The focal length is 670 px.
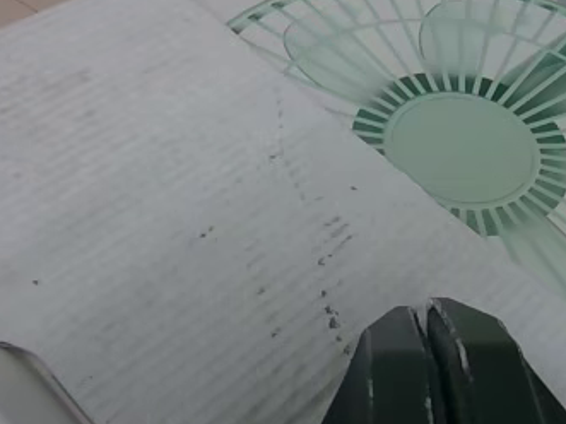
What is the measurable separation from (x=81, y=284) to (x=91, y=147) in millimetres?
30

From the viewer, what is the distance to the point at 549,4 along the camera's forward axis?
162 millimetres

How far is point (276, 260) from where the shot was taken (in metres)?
0.11

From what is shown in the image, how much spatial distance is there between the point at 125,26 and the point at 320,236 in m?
0.07

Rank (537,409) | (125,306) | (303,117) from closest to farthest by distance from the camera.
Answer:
1. (537,409)
2. (125,306)
3. (303,117)

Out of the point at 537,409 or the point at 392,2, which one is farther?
the point at 392,2

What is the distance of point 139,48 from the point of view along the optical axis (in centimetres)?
14.6

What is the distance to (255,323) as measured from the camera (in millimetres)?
105

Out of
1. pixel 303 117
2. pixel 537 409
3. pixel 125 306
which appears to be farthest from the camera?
pixel 303 117

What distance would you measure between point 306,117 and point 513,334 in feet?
0.19

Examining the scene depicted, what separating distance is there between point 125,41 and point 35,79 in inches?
0.78

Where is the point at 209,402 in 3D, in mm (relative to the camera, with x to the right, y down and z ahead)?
(-11, 27, 97)

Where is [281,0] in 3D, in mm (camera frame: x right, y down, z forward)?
(0, -49, 161)

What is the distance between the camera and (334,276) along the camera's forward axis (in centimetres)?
11.2

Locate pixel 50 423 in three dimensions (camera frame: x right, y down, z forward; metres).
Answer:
(-0.030, 0.027, 0.088)

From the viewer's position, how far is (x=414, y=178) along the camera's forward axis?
0.12 metres

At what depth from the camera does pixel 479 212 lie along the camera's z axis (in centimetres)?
12.0

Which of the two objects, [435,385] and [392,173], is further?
[392,173]

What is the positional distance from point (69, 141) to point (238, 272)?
0.04m

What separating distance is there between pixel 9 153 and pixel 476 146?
0.09 m

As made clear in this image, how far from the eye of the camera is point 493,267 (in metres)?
0.11

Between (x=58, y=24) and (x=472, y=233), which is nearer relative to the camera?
(x=472, y=233)

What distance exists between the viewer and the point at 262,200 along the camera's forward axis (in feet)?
0.40
